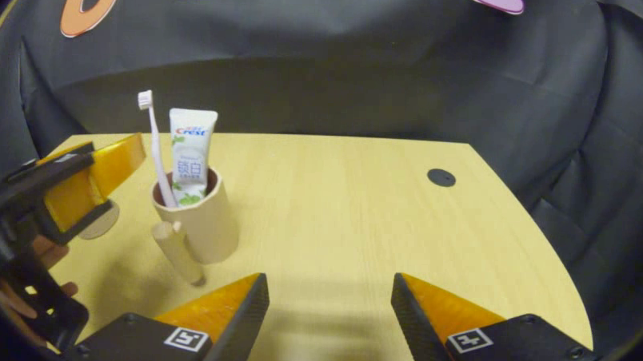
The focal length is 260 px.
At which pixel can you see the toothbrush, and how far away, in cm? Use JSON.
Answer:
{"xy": [156, 144], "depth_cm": 22.6}

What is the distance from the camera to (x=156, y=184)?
9.13 inches

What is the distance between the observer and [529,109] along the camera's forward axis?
46.6 cm

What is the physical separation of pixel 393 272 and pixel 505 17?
598 mm

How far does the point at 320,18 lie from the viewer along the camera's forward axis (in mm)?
366

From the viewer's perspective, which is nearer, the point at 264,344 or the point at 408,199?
the point at 264,344

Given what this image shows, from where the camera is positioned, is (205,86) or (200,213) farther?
(205,86)

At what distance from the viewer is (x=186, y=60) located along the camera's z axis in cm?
40.6

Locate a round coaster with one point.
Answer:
[100, 221]

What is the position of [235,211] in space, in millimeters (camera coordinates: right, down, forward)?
(-120, 49, 341)

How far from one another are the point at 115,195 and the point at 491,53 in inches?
31.49

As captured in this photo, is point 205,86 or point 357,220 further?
point 205,86

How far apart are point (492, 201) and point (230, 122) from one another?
21.30 inches

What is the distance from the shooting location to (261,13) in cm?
35.8

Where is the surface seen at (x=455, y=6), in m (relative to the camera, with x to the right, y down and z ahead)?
(0.253, -0.373, 0.326)

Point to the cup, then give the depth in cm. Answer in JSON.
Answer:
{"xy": [208, 220], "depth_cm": 23.4}

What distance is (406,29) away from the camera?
1.224ft

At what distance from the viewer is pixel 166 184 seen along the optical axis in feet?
0.77

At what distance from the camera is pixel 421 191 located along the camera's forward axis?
0.39 m

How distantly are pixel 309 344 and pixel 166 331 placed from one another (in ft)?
0.55
